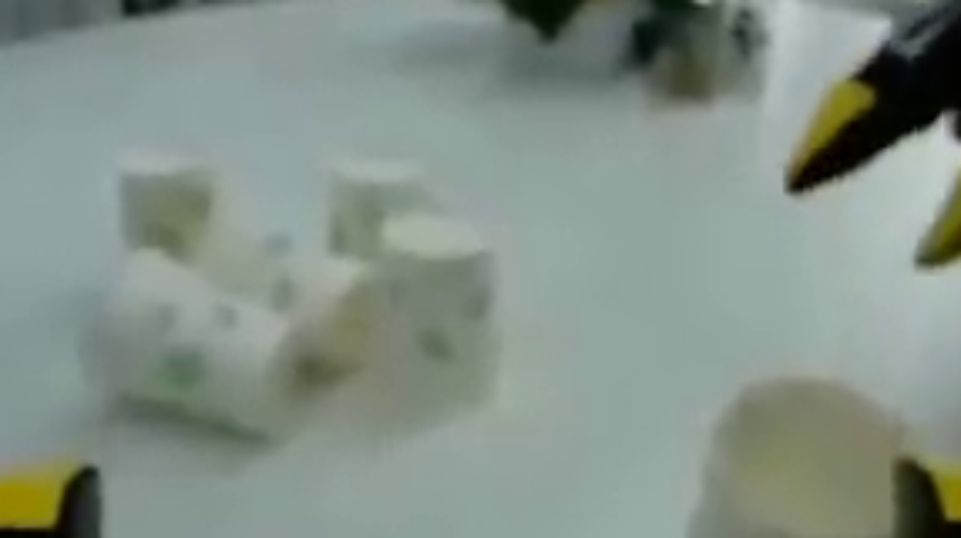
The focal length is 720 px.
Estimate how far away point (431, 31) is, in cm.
104.6
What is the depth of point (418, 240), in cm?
30.7
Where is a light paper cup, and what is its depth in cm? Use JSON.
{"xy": [431, 263], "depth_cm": 29.5}
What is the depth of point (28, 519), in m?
0.075
